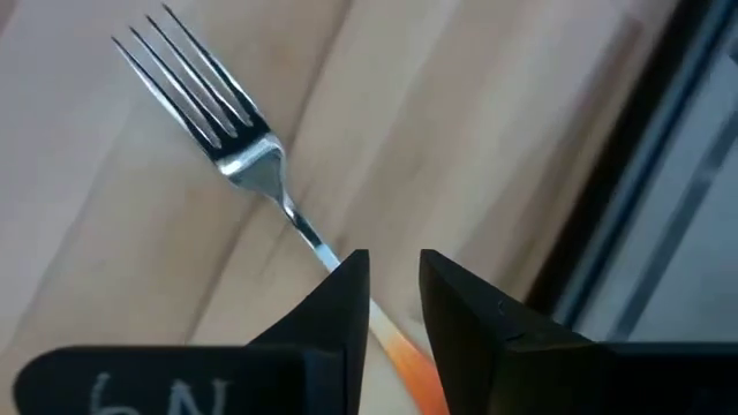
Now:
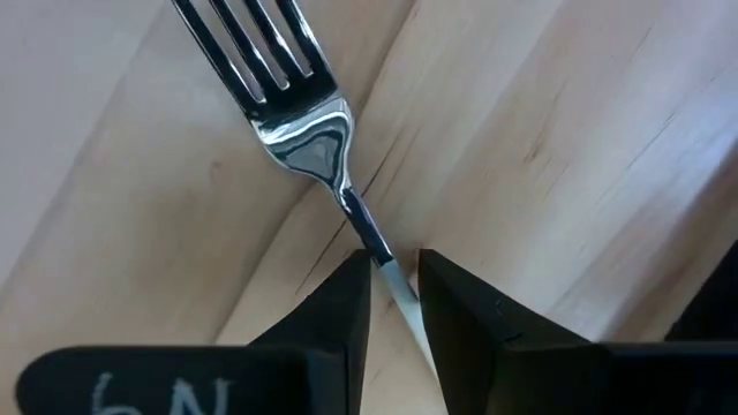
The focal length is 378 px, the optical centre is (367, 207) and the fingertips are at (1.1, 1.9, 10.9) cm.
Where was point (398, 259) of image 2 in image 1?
[329, 249]
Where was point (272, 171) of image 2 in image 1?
[230, 194]
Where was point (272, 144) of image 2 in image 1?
[229, 174]
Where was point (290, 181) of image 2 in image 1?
[244, 199]
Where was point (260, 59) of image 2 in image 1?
[213, 121]
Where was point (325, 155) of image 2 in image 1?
[267, 180]
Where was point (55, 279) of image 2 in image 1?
[76, 287]
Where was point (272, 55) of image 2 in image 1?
[224, 116]
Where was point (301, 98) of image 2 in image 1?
[246, 141]
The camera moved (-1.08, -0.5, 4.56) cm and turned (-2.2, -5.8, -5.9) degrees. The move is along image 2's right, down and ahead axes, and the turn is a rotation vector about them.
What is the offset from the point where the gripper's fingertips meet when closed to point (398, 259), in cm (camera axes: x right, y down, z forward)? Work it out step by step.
In image 1: (329, 249)
Lens distortion: small
Corrected for the turn = (329, 249) rotated by (2.2, 5.8, 5.9) degrees = (364, 232)
Parallax in x = 364 - 398 = -34 px
Pixels from centre = 364 - 367 = -3 px
Depth = (focal length * move right - pixels from centre * move ahead) / parallax = (378 * (-1.08) - (-3) * 4.56) / (-34) = (-408.24 - (-13.68)) / (-34) = -394.56 / (-34) = 11.6 cm
Right of the camera = (x - centre x) * depth / focal length = (398 - 367) * 11.6 / 378 = 1.0 cm
Down from the camera = (y - centre y) * depth / focal length = (259 - 207) * 11.6 / 378 = 1.6 cm
From the fingertips = (right, down, depth) - fingertips = (1.0, 1.6, 11.6) - (1.1, 1.9, 10.9) = (-0.1, -0.3, 0.7) cm
Would closing now pinch that exact spot? maybe
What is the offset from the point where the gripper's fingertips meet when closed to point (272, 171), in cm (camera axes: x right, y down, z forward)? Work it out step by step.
In image 1: (230, 194)
Lens distortion: small
Corrected for the turn = (230, 194) rotated by (2.2, 5.8, 5.9) degrees = (274, 168)
Parallax in y = 168 - 171 = -3 px, too small to triangulate
Depth: about 10.6 cm
Right of the camera = (x - centre x) * depth / focal length = (272 - 367) * 10.6 / 378 = -2.7 cm
Down from the camera = (y - centre y) * depth / focal length = (171 - 207) * 10.6 / 378 = -1.0 cm
From the fingertips = (right, down, depth) - fingertips = (-2.7, -1.0, 10.6) - (1.1, 1.9, 10.9) = (-3.8, -2.9, -0.3) cm
Would closing now pinch that exact spot? no
